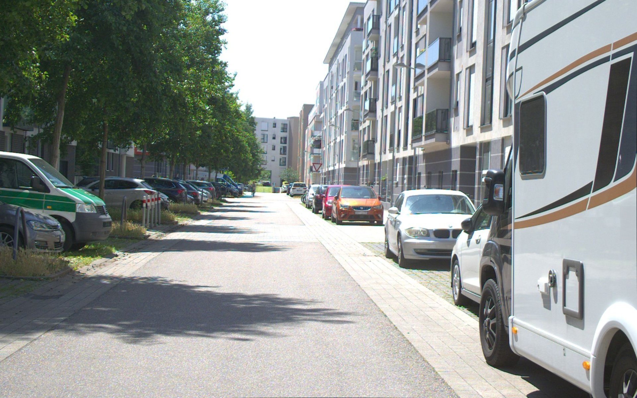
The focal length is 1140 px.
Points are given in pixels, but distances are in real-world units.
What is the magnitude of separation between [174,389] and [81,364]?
128 cm

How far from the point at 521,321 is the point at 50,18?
45.1 feet

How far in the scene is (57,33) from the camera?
63.2ft

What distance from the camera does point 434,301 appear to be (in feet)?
48.2

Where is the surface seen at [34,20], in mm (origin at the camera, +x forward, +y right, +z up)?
(18262, -4530, 2786)

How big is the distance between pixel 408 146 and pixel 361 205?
22306 mm

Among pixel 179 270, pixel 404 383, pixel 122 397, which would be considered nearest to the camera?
pixel 122 397

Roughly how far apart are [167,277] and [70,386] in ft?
31.0

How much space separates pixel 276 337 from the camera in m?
11.1

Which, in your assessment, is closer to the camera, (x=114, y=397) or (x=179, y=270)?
(x=114, y=397)

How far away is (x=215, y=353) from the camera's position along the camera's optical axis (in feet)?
32.8

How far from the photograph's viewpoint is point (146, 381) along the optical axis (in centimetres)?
855

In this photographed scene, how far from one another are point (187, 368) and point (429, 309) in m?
5.24

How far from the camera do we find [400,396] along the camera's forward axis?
8.07m

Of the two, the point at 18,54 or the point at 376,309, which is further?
the point at 18,54

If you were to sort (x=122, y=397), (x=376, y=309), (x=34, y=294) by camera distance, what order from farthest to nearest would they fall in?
(x=34, y=294) > (x=376, y=309) > (x=122, y=397)

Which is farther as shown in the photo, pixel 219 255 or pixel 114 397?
pixel 219 255

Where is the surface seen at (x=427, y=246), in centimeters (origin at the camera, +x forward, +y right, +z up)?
(2021, 198, -92)

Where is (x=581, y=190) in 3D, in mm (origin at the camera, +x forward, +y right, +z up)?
(6575, 1532, 24)

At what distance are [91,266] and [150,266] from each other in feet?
3.41

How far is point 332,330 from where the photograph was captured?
1173 centimetres

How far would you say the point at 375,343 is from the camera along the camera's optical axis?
10680mm

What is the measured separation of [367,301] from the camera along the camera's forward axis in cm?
1443
